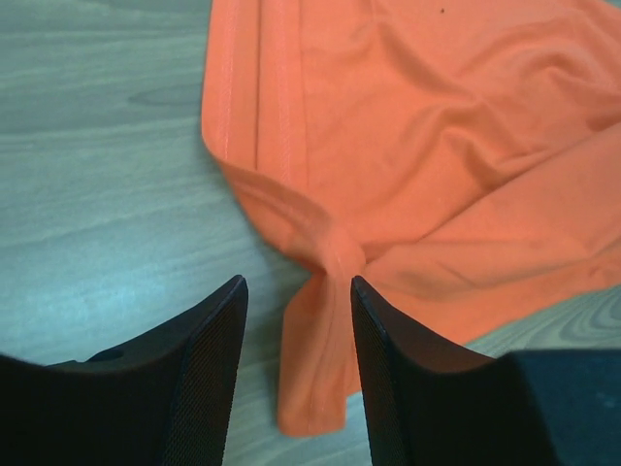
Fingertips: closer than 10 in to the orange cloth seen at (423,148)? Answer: Yes.
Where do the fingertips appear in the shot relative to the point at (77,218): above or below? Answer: Below.
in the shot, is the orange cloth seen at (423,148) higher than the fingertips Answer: Yes.
